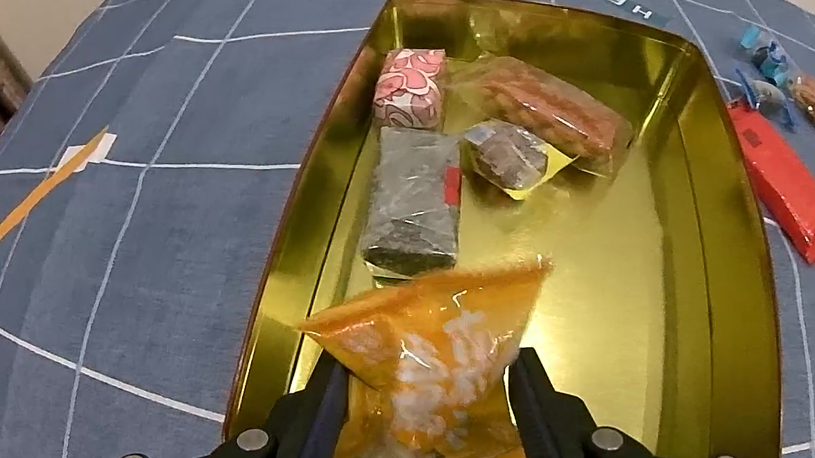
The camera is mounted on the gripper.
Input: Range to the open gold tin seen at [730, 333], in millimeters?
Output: 142
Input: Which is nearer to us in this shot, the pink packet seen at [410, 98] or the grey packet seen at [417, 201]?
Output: grey packet
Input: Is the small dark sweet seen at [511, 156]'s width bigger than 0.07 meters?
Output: No
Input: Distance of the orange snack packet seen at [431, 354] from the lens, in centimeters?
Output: 10.0
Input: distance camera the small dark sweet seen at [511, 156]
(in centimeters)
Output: 17.5
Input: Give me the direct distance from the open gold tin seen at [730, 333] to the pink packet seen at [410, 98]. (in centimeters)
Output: 17.7
